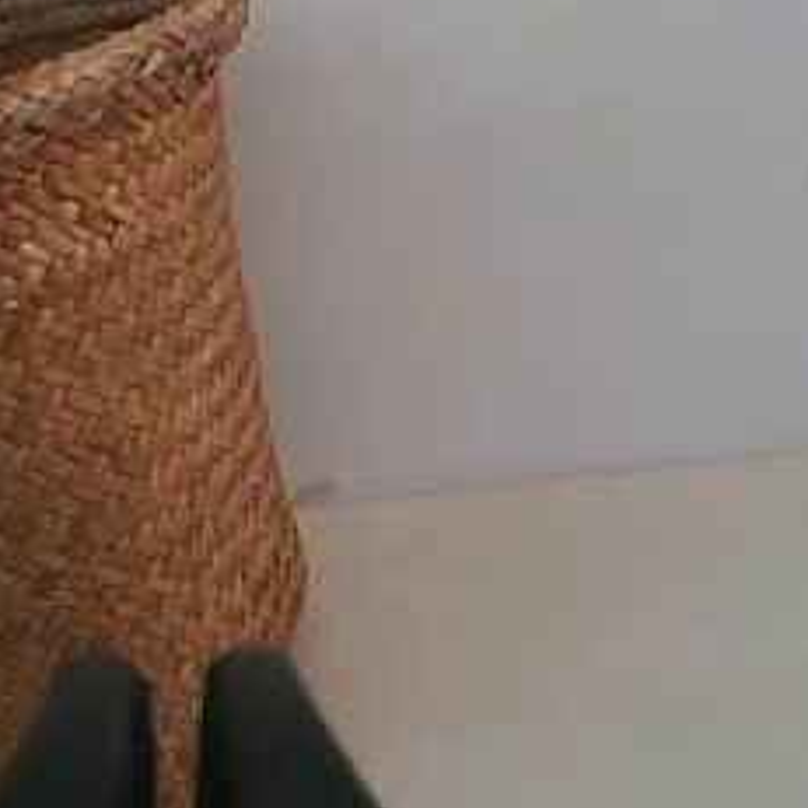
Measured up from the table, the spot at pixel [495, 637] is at 0.0 centimeters.
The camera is 30.8 centimeters above the table.
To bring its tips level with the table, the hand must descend 24.1 centimeters.
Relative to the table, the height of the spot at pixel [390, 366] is 5.9 centimeters.
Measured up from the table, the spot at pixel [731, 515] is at 0.0 centimeters.
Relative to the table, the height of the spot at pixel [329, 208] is 12.7 centimeters.
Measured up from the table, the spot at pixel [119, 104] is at 22.2 centimeters.
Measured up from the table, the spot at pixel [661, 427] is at 1.9 centimeters.
